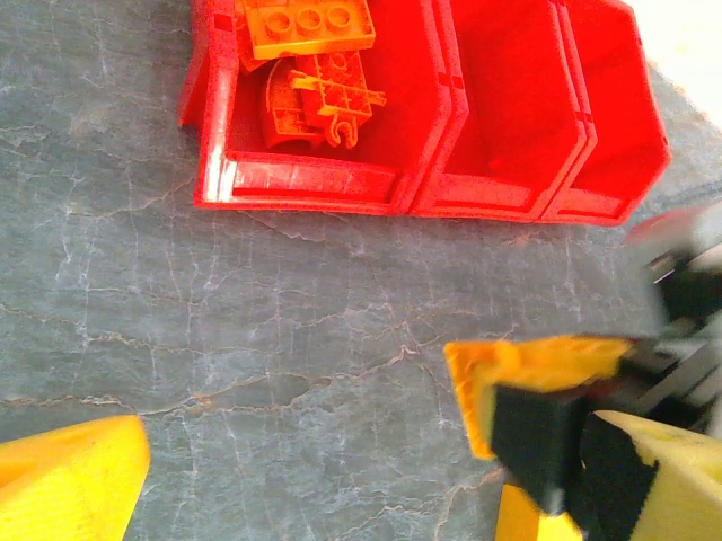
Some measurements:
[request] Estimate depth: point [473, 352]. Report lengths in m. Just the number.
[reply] 0.228
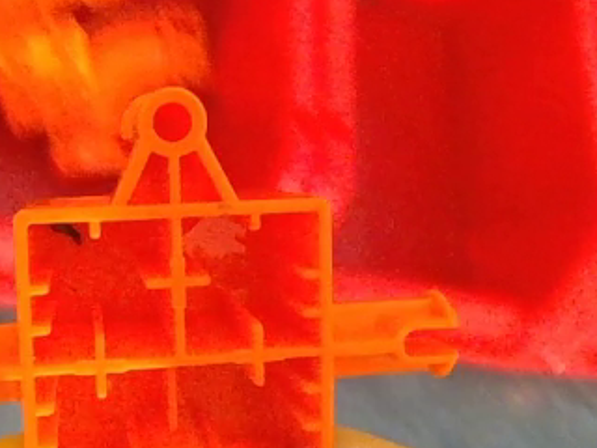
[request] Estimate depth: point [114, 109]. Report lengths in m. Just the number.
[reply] 0.249
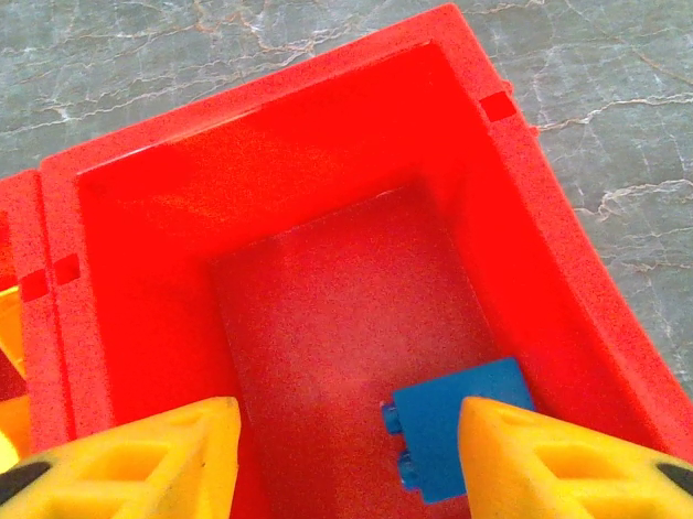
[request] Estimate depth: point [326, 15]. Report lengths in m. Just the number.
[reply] 0.218
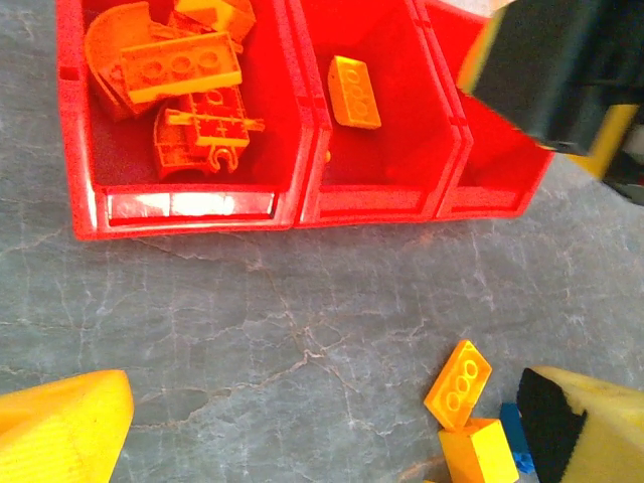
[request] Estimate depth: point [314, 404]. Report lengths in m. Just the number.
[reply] 0.251
